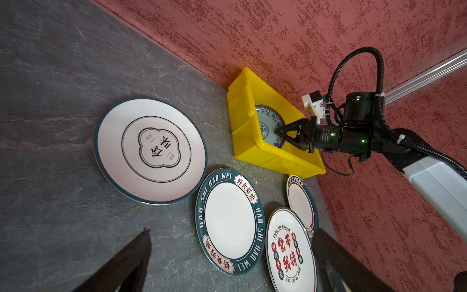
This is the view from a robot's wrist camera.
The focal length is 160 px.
[request] Pulling the quatrefoil plate seen at 151,149 to centre it in the picture: is the trailing edge its left or right side?
A) right
B) left
[reply] B)
[request] If the image were mistakenly rotated 180 degrees, which side of centre would the quatrefoil plate seen at 151,149 land on, left or right?
A) left
B) right
[reply] B)
